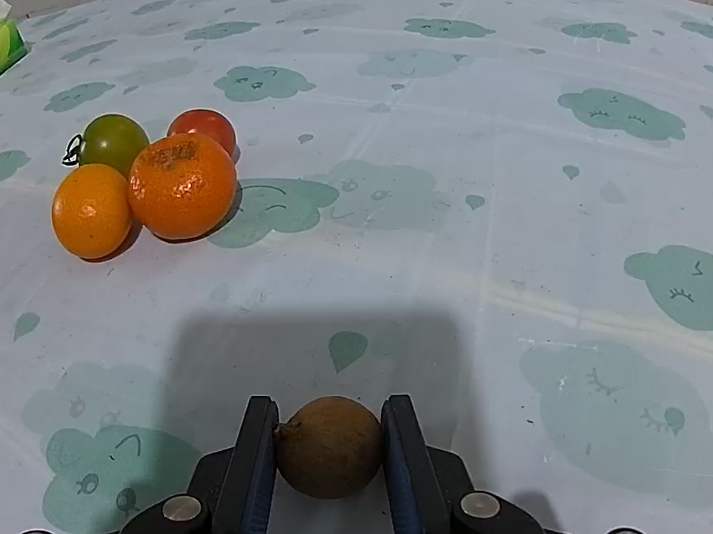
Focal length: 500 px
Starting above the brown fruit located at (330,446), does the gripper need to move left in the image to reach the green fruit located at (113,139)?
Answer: yes
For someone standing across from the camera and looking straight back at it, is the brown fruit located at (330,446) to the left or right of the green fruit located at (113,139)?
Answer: left
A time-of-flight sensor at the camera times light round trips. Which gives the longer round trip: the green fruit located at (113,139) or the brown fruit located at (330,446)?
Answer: the green fruit
